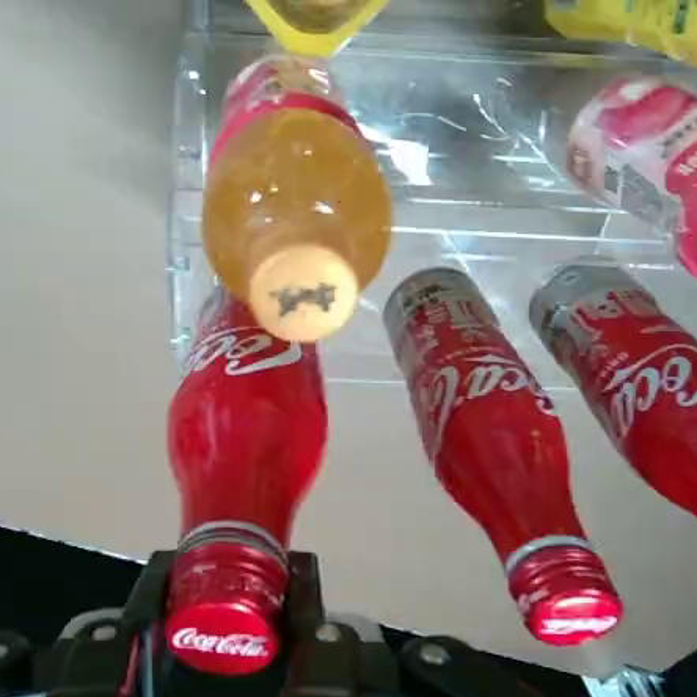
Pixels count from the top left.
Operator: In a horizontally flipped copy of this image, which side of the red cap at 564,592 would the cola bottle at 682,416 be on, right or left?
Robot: Left
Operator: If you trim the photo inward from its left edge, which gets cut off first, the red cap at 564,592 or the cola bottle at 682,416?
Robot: The red cap
